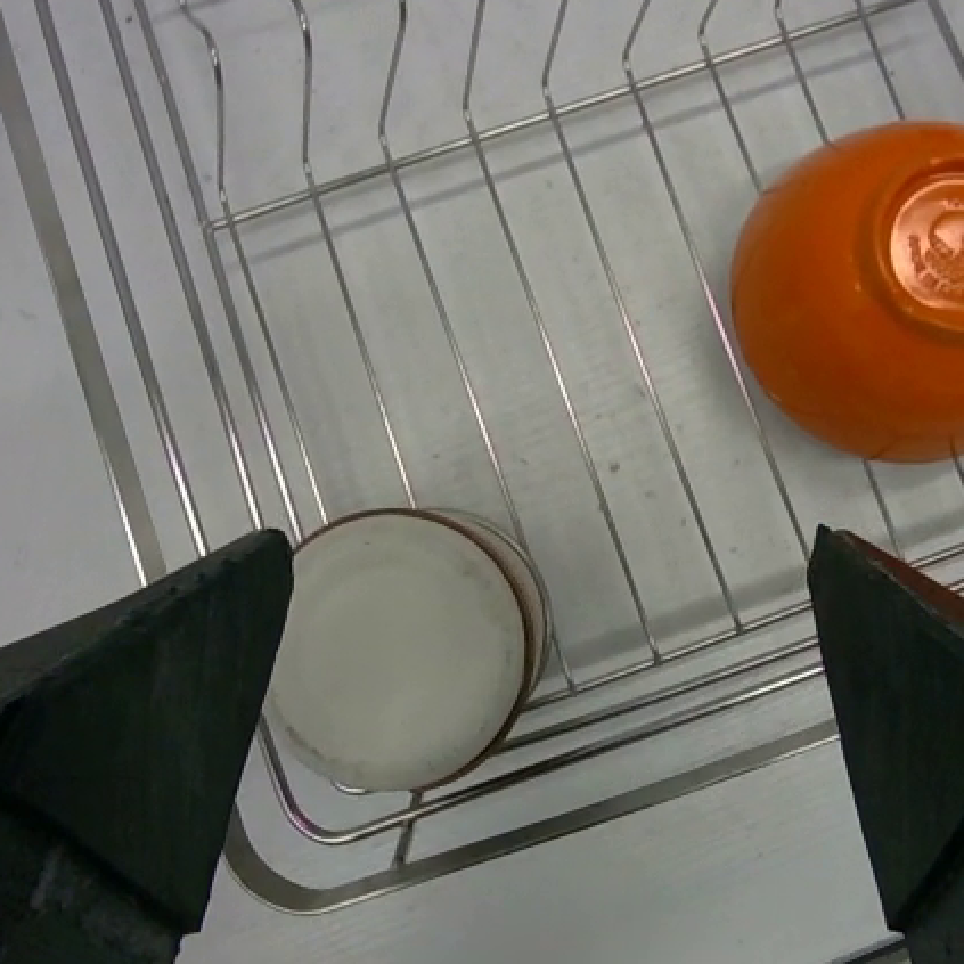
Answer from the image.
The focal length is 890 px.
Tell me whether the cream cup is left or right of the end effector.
Left.
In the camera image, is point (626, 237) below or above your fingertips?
Above.
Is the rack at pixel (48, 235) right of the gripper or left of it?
Left.
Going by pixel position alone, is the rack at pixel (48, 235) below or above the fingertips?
Above.
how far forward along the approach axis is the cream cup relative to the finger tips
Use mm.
22mm.
